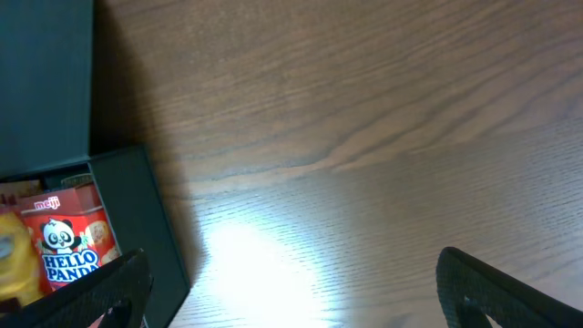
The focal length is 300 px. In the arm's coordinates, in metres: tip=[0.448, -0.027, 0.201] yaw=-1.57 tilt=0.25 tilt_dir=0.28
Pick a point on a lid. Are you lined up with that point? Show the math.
Lid: at (46, 26)
Spot straight below the gripper: (304, 158)
Error right in the image ≈ -0.239 m
Error up in the image ≈ 0.124 m
Image right, in the arm's axes = (cos(yaw), sin(yaw)) = (cos(-1.57), sin(-1.57)) = (0.001, -1.000)
Image up, in the arm's axes = (-sin(yaw), cos(yaw)) = (1.000, 0.001)
Move = error right × image right + error up × image up = -0.239 × (0.001, -1.000) + 0.124 × (1.000, 0.001) = (0.124, 0.239) m
Target = tip + move = (0.448, -0.027) + (0.124, 0.239) = (0.572, 0.212) m
Distance to move = √(0.124² + 0.239²) = 0.269 m
Lined up (within 0.02 m)? 0.269 ≥ 0.02, so no
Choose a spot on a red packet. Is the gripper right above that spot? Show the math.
Red packet: at (64, 214)
Spot straight below the gripper: (304, 158)
Error right in the image ≈ -0.193 m
Error up in the image ≈ -0.034 m
Image right, in the arm's axes = (cos(yaw), sin(yaw)) = (cos(-1.57), sin(-1.57)) = (0.001, -1.000)
Image up, in the arm's axes = (-sin(yaw), cos(yaw)) = (1.000, 0.001)
Move = error right × image right + error up × image up = -0.193 × (0.001, -1.000) + (-0.034) × (1.000, 0.001) = (-0.034, 0.193) m
Target = tip + move = (0.448, -0.027) + (-0.034, 0.193) = (0.414, 0.166) m
Distance to move = √((-0.034)² + 0.193²) = 0.196 m
Lined up (within 0.02 m)? 0.196 ≥ 0.02, so no
